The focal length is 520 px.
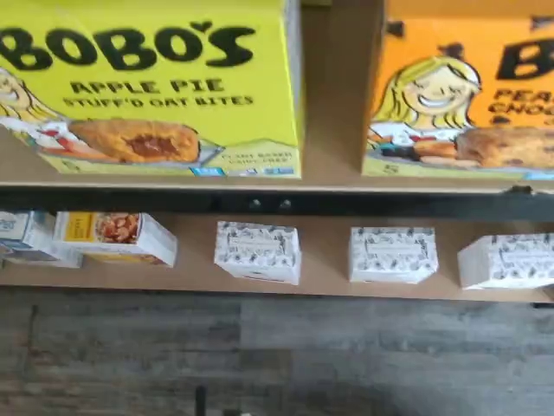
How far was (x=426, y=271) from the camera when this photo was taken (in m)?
0.778

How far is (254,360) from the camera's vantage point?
1.007m

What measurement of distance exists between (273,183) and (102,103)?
118 mm

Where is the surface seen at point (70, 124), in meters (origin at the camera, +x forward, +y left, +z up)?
(0.261, 0.106, 0.046)

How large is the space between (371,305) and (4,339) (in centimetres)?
74.0

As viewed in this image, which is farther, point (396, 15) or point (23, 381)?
point (23, 381)

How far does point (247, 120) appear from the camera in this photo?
0.250 meters

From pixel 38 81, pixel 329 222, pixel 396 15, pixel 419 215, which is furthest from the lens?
pixel 329 222

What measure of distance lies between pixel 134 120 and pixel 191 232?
0.766 metres

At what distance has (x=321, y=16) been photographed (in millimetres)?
350

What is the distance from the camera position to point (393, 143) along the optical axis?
267mm

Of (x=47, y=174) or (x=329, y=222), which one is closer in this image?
(x=47, y=174)

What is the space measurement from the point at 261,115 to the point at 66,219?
2.153ft

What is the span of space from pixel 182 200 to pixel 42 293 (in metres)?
0.854

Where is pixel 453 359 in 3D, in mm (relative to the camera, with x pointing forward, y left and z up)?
(975, -313, -263)

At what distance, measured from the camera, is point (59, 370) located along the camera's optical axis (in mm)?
1036

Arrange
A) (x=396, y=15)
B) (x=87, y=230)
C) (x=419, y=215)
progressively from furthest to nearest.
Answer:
(x=87, y=230) > (x=419, y=215) > (x=396, y=15)

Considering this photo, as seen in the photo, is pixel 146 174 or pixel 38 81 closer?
pixel 38 81

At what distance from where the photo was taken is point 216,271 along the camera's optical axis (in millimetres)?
985

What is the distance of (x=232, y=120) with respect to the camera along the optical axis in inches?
9.89

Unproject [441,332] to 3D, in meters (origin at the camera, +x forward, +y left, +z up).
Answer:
(0.989, -0.295, -0.216)

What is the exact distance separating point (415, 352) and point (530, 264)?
1.027ft

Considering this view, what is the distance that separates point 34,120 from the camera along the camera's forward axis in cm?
26.2
